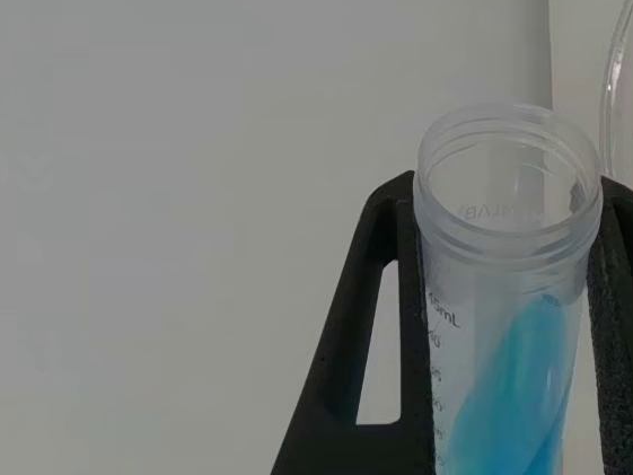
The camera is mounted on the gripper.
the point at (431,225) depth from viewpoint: 11.4 cm.
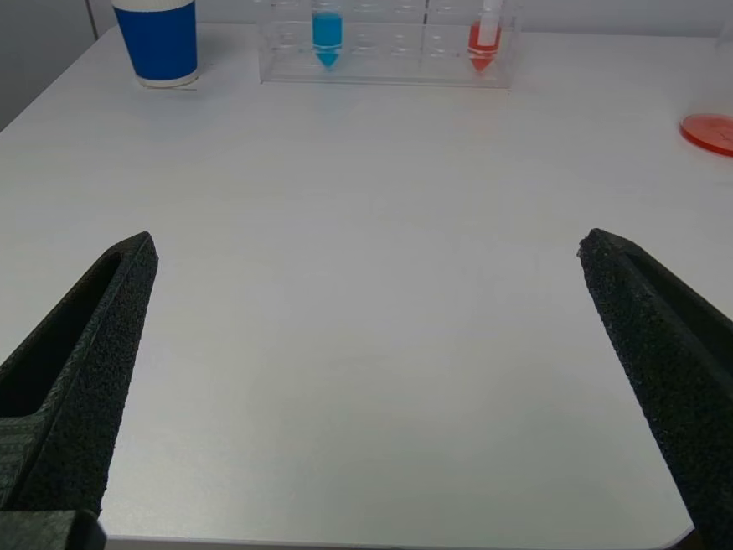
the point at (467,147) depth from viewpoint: 43.3 cm.
